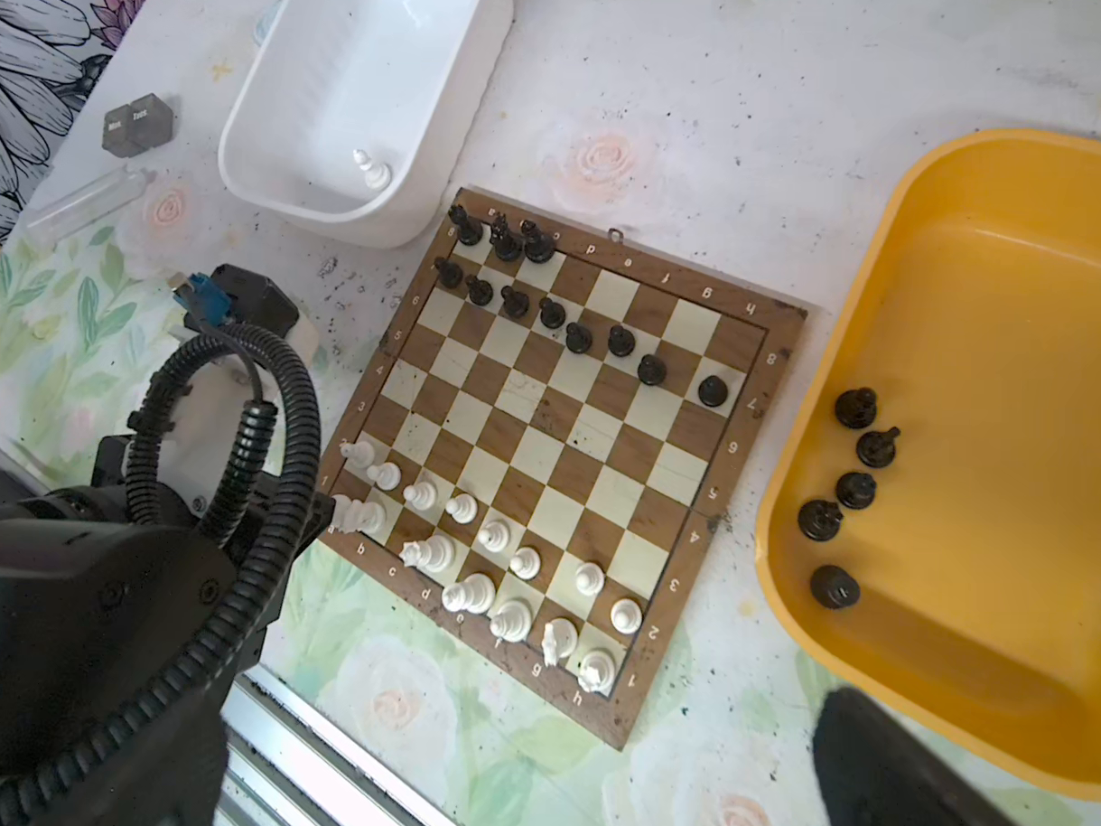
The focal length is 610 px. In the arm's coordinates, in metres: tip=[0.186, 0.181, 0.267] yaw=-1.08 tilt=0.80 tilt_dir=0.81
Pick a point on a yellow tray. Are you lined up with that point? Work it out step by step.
Yellow tray: pixel (1077, 195)
Where the gripper would land if it went straight down: (658, 611)
Offset right in the image ≈ 0.209 m
Offset up in the image ≈ 0.179 m
Image right, in the arm's axes = (cos(yaw), sin(yaw)) = (cos(-1.08), sin(-1.08)) = (0.471, -0.882)
Image up, in the arm's axes = (-sin(yaw), cos(yaw)) = (0.882, 0.471)
Move = offset right * image right + offset up * image up = 0.209 * (0.471, -0.882) + 0.179 * (0.882, 0.471) = (0.256, -0.100) m
New position = tip + move = (0.186, 0.181) + (0.256, -0.100) = (0.442, 0.081) m
Length of the move = sqrt(0.256^2 + (-0.100)^2) = 0.275 m
Lined up (within 0.02 m)? 0.275 >= 0.02, so no
